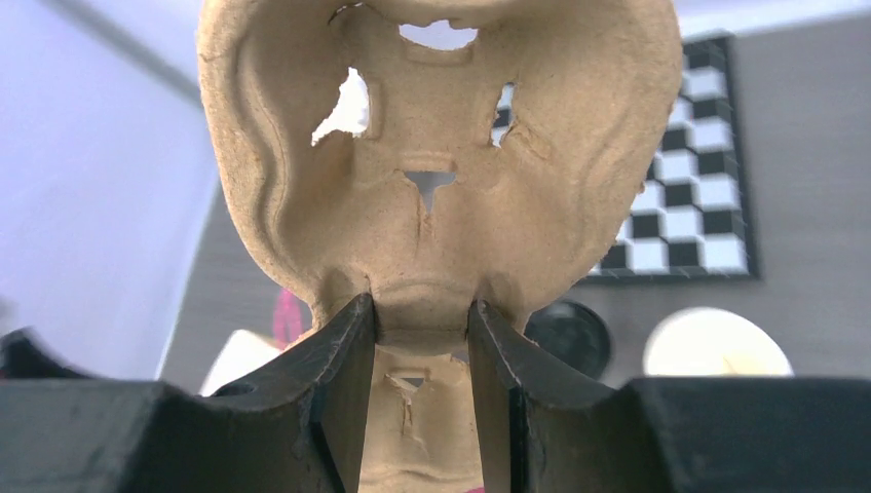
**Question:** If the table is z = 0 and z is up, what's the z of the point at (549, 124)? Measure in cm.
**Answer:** 43.3 cm

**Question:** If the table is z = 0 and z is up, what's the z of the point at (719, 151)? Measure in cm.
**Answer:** 1.9 cm

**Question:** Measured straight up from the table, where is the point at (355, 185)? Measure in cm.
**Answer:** 43.7 cm

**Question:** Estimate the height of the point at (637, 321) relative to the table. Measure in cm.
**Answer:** 0.0 cm

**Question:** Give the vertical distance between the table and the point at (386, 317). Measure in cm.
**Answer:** 42.3 cm

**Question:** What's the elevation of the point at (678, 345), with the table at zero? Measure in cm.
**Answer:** 16.2 cm

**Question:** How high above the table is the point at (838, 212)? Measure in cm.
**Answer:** 0.0 cm

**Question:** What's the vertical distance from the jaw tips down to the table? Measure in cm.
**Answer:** 41.5 cm

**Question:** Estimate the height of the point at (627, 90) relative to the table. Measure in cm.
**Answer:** 45.0 cm

